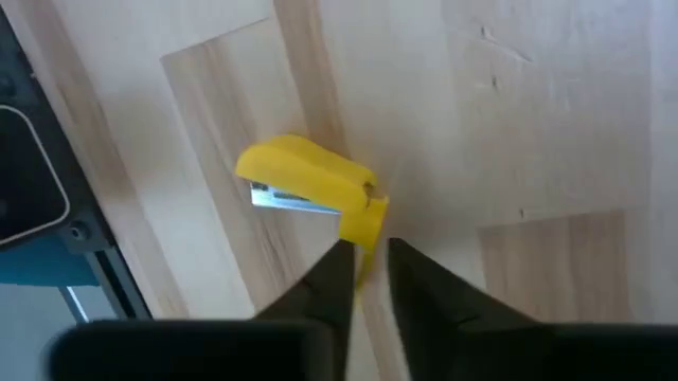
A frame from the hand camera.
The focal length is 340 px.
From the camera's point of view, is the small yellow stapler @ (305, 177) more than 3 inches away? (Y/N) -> Y.
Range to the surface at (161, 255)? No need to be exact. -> 6 inches.
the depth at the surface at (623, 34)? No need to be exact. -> 3 inches.
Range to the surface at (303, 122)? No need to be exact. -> 4 inches.
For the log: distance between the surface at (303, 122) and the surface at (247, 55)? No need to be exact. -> 1 inch.
